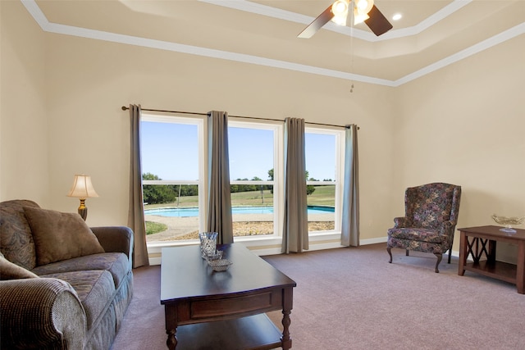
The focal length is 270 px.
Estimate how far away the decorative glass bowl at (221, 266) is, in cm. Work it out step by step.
Opposite edges: (209, 266), (232, 263)
Real span ≈ 17.6 cm
Span in the image = √((232 − 209)² + (266 − 263)²) = 23 px
Distance = focal length × real span / span in the image = 270 × 17.6 / 23 = 206.6 cm
